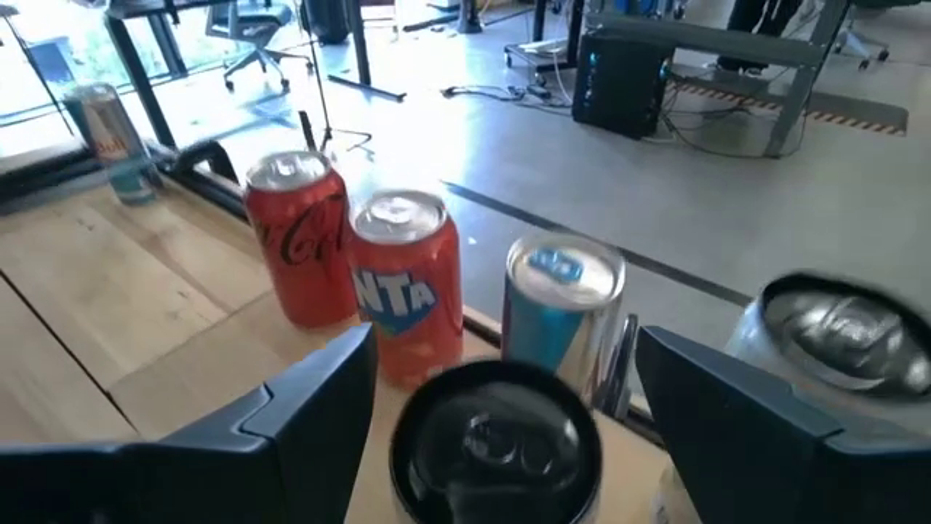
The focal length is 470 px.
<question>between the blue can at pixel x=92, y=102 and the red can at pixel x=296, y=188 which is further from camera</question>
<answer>blue can</answer>
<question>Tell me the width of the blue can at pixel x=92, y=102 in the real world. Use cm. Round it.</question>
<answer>5</answer>
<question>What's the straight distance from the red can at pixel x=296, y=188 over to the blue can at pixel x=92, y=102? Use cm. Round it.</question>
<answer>40</answer>
